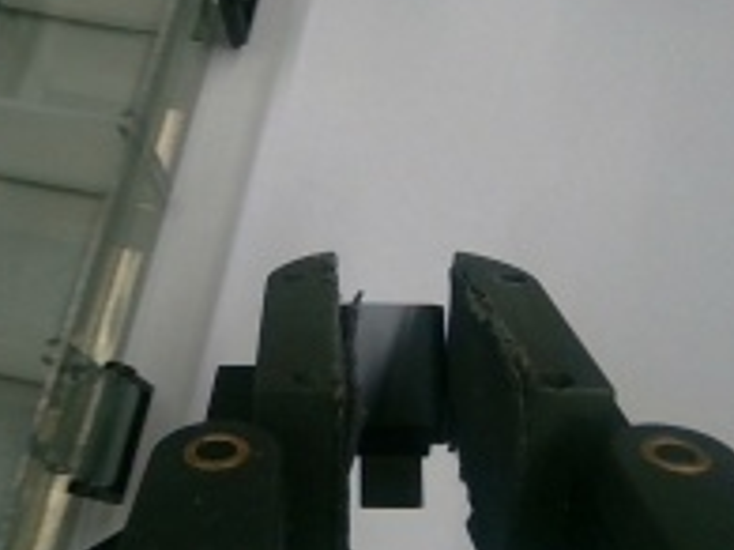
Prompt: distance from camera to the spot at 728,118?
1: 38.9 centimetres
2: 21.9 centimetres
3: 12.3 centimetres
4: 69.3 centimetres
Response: 2

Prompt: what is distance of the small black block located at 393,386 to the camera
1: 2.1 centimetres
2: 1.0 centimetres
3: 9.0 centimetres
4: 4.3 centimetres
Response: 3

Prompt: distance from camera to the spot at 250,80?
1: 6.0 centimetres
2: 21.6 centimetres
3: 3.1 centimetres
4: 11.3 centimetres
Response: 2

